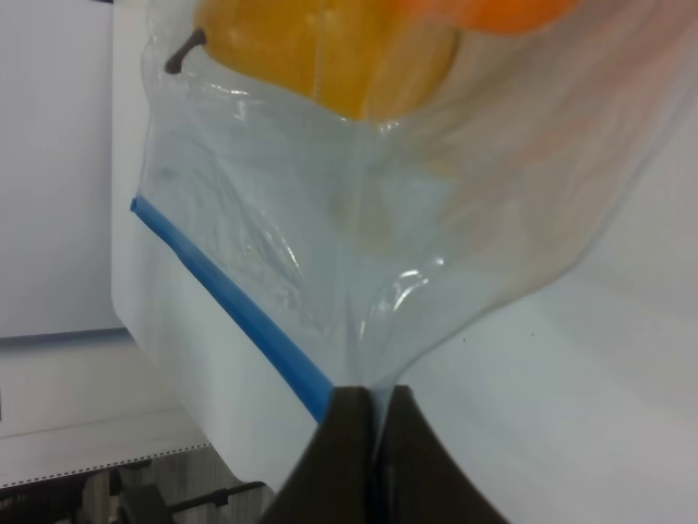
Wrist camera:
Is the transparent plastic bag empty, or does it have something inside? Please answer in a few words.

It has something inside.

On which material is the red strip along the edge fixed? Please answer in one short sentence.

The strip is blue rather than red, and it runs along the edge of clear plastic.

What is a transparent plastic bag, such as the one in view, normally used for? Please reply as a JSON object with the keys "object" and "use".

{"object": "transparent plastic bag", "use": "storing or carrying items"}

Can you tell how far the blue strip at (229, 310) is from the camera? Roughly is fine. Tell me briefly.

The blue strip at (229, 310) lies at roughly 457 mm from the camera.

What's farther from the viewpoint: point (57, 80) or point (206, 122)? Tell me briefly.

Of the pair point (57, 80) and point (206, 122), the one farther out is point (57, 80).

